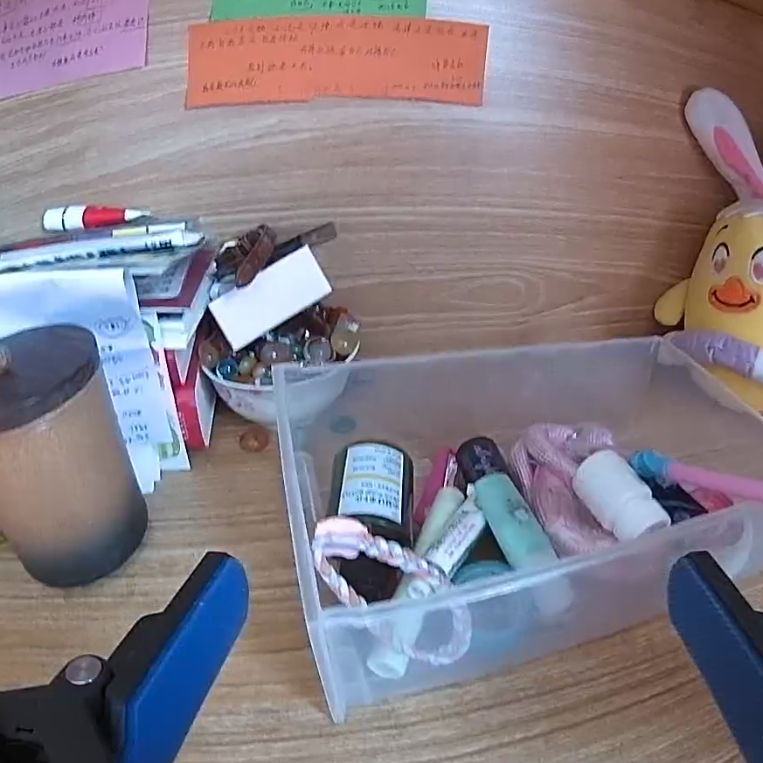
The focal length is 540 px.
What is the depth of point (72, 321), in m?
0.22
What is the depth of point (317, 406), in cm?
29.0
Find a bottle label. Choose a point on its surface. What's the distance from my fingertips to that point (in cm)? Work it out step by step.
Where the fingertips would meet: pixel (458, 549), depth ≈ 13.1 cm
Bottle label: pixel (373, 472), depth ≈ 24.5 cm
Forward = object depth − fingertip depth = 24.5 − 13.1 = 11.4 cm
Right of the fingertips ≈ -3.9 cm
Down from the fingertips ≈ -0.6 cm
Total distance = √(forward² + right² + down²) = √(11.4² + (-3.9)² + (-0.6)²) = 12.1 cm
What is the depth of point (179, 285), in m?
0.27
